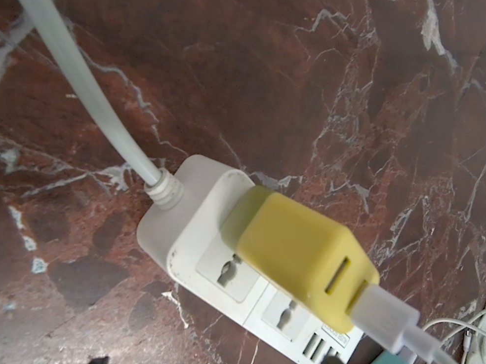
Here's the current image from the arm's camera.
Q: If someone named the wrong side of the white power strip for the yellow adapter from the camera's view, which side would a correction say: left or right?
A: right
Q: If you cropped inward from the right edge of this photo, which would be cut off first, the yellow adapter or the white power strip?
A: the yellow adapter
